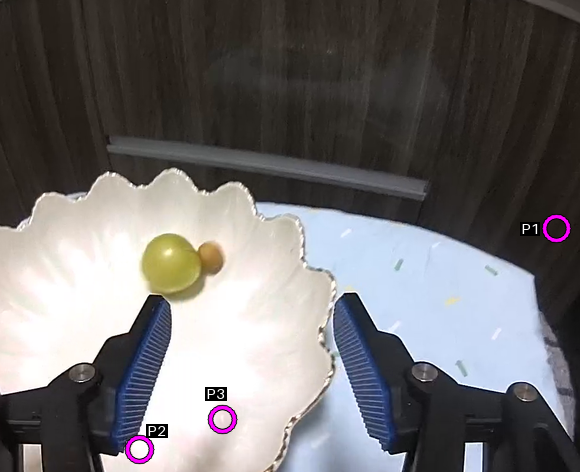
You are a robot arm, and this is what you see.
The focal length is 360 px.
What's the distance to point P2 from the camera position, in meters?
0.192 meters.

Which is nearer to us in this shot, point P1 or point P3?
Point P3.

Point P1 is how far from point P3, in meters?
0.627 meters.

